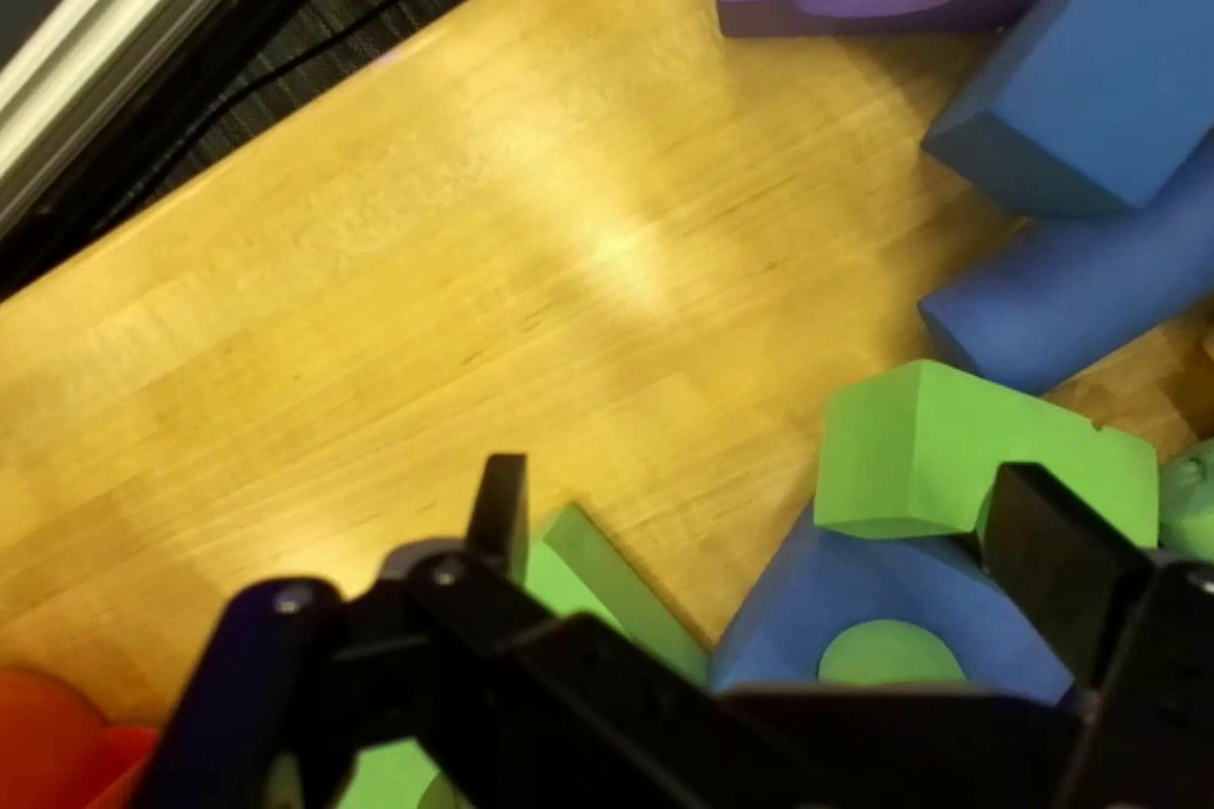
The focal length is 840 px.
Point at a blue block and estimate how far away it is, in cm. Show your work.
Pixel: (1089, 282)
Opposite edges: (1075, 221), (1141, 332)
Apparent size = √((1141 − 1075)² + (332 − 221)²) = 129 px
Real size ≈ 3.2 cm
Depth = focal length × real size / apparent size = 840 × 3.2 / 129 = 20.8 cm
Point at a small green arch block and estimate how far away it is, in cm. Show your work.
Pixel: (930, 425)
Opposite edges: (822, 446), (1156, 458)
Apparent size = √((1156 − 822)² + (458 − 446)²) = 334 px
Real size ≈ 8.2 cm
Depth = focal length × real size / apparent size = 840 × 8.2 / 334 = 20.6 cm
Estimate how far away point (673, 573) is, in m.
0.276
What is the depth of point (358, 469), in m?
0.291
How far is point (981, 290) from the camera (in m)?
0.211
